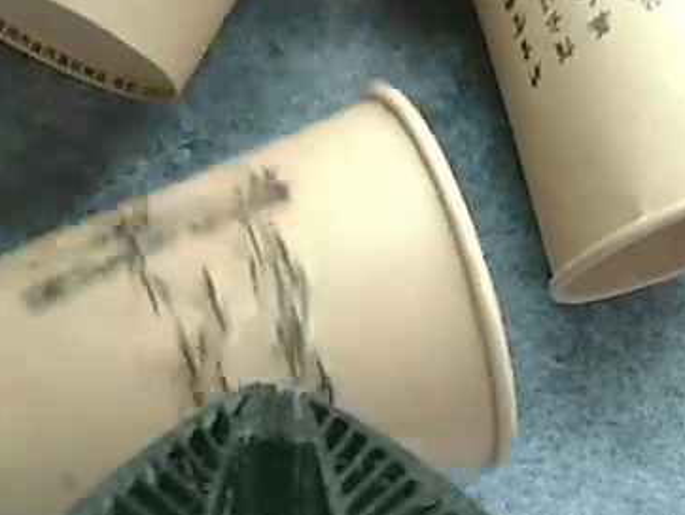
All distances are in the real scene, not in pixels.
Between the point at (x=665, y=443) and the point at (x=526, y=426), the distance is 1.4 inches.
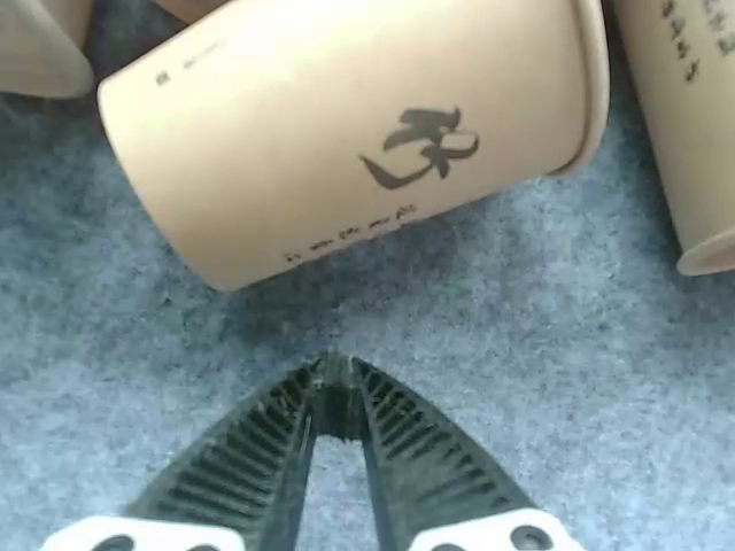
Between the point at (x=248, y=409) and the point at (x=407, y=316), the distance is 2.3 inches.
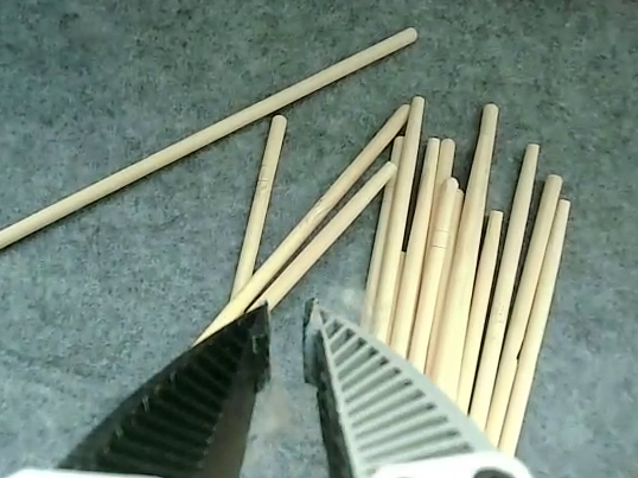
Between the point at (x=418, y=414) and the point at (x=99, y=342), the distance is 4.7 inches.
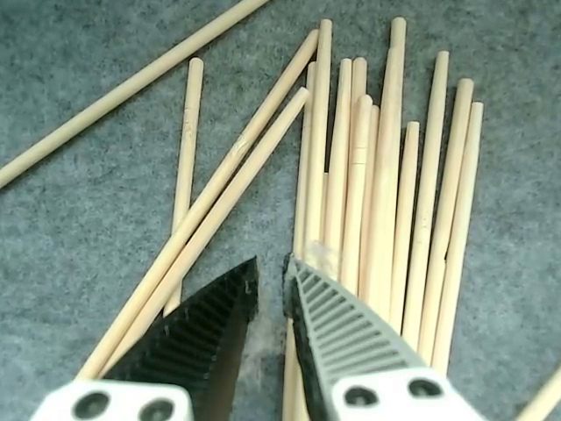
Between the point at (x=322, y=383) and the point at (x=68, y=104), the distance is 5.1 inches.
